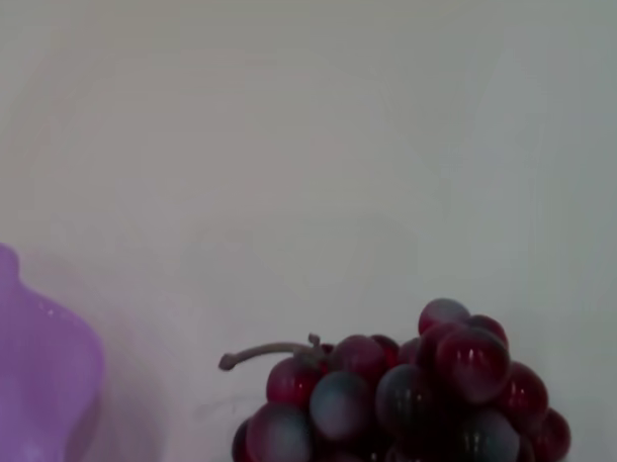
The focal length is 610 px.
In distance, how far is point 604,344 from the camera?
0.237 metres

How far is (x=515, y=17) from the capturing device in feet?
1.251

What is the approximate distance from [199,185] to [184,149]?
35 millimetres

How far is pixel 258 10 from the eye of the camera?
0.445 meters

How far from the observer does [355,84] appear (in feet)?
1.220

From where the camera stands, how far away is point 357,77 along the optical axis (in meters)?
0.376

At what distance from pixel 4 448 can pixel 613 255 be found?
10.45 inches

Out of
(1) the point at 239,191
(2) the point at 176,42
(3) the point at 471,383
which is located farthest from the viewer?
(2) the point at 176,42

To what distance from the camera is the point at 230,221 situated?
319 mm

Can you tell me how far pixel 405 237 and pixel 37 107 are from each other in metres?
0.279

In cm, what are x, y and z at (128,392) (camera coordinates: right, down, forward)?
(-7.6, 6.9, 26.5)

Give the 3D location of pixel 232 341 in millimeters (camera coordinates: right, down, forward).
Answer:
(-34, 49, 271)

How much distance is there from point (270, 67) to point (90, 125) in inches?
4.78

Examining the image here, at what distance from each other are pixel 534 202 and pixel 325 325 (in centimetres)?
11.5

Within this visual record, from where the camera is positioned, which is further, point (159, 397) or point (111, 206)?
point (111, 206)

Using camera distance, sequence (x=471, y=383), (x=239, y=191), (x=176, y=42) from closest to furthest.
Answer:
(x=471, y=383) → (x=239, y=191) → (x=176, y=42)

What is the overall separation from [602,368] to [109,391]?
7.86 inches

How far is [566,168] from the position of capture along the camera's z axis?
298 millimetres

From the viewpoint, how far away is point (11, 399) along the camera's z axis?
26.1cm

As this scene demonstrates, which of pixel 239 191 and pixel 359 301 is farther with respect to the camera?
pixel 239 191

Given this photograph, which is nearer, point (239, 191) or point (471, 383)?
point (471, 383)

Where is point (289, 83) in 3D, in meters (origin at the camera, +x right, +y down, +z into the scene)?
(-0.012, -0.093, 0.385)

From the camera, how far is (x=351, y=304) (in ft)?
0.888
